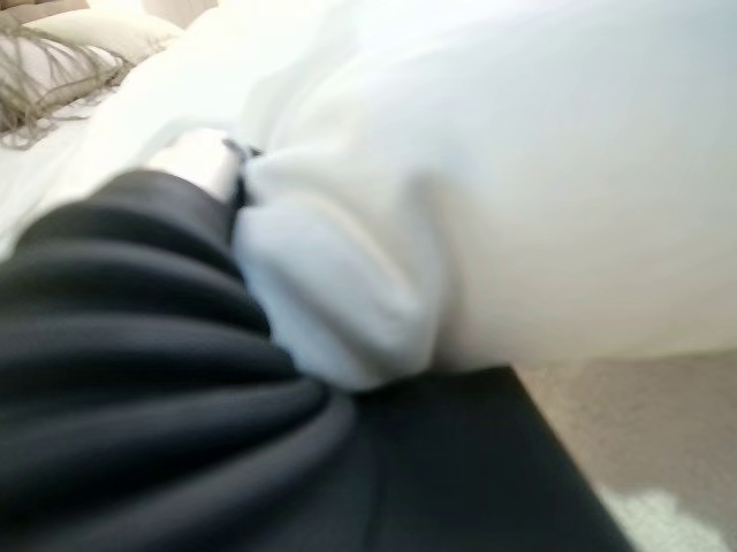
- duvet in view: Yes.
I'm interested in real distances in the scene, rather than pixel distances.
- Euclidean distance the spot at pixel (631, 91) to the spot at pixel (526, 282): 4.4 centimetres.
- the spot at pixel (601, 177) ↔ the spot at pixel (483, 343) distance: 4.5 centimetres.
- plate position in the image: Not in view.
